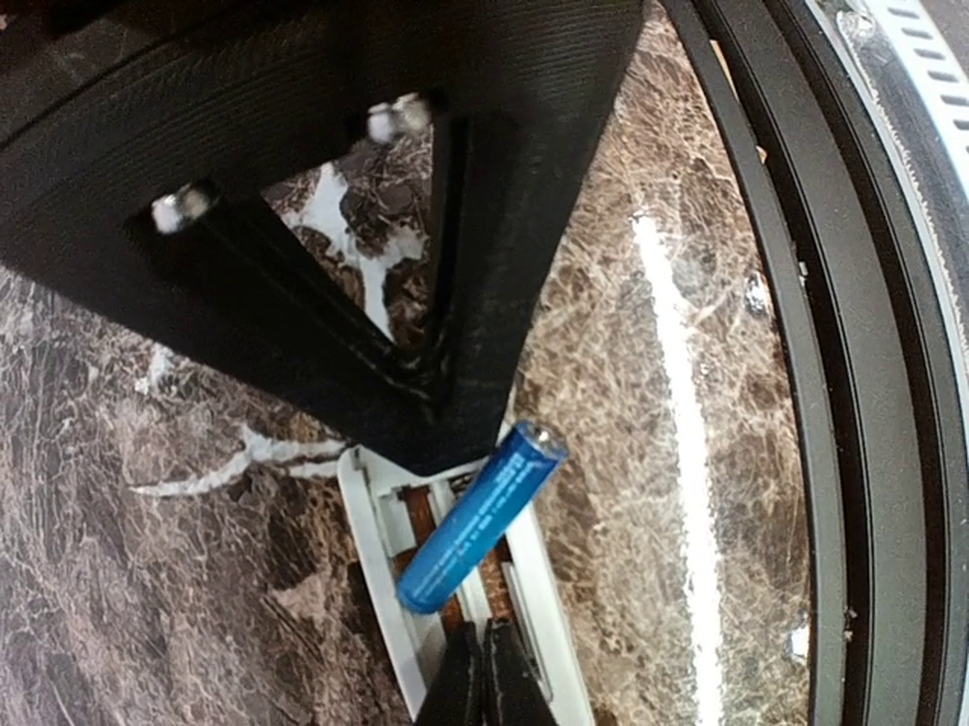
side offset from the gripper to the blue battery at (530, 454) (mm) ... 8 to the right
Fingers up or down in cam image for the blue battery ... up
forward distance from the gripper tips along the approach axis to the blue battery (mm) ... 12
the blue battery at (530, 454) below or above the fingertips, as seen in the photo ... above
